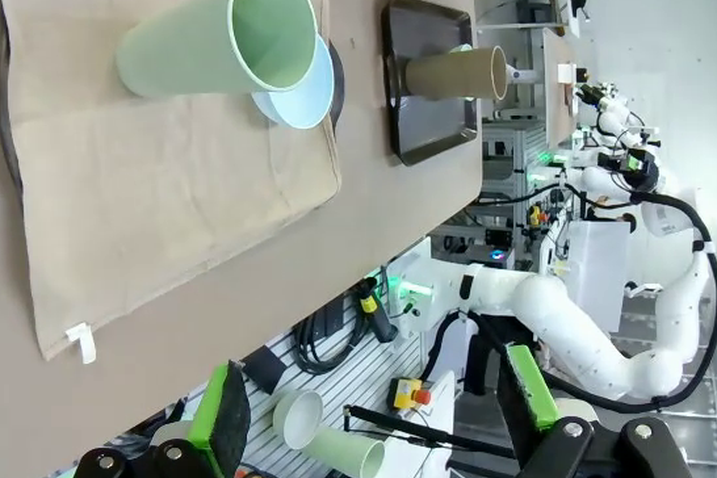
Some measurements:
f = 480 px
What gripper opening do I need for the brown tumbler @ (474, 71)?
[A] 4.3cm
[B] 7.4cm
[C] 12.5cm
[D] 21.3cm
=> [B]
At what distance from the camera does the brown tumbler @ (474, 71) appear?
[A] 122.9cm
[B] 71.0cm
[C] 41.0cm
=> [B]
